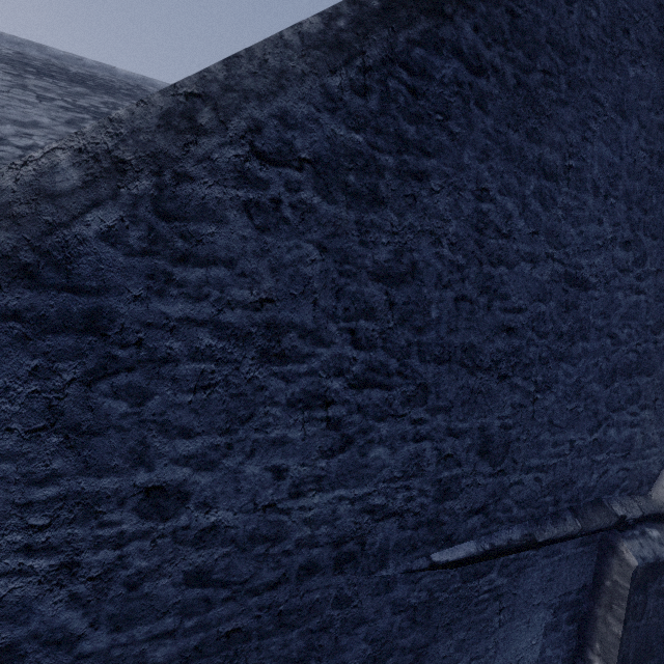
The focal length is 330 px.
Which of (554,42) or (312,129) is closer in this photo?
(312,129)

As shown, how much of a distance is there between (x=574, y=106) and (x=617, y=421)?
2956 millimetres

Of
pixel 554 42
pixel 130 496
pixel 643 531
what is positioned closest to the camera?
pixel 130 496

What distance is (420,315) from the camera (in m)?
2.19

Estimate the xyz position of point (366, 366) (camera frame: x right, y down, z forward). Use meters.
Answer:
(0.22, 0.22, 2.05)

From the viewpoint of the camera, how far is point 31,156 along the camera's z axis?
4.52 ft

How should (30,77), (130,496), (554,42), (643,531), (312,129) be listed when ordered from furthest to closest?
(30,77) > (643,531) > (554,42) > (312,129) > (130,496)

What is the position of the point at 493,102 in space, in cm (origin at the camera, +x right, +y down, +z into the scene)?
(110, -157, 227)

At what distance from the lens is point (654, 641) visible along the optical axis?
11.2 feet

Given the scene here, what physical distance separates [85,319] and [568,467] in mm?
3894

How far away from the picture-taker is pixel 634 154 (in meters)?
3.02

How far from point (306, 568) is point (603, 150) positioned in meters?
3.96

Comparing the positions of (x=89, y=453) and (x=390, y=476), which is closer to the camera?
(x=89, y=453)

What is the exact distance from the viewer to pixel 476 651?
283cm

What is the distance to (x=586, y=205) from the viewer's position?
281 centimetres

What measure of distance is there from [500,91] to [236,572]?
3.46 m

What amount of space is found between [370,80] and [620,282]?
9.76 ft

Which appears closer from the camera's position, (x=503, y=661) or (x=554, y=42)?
(x=554, y=42)

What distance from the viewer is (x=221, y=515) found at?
1769mm

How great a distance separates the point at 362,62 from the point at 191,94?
0.96m

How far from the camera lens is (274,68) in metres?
1.69

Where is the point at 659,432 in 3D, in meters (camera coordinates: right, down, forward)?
(3.53, 1.08, 3.58)

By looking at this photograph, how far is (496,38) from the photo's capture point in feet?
7.30
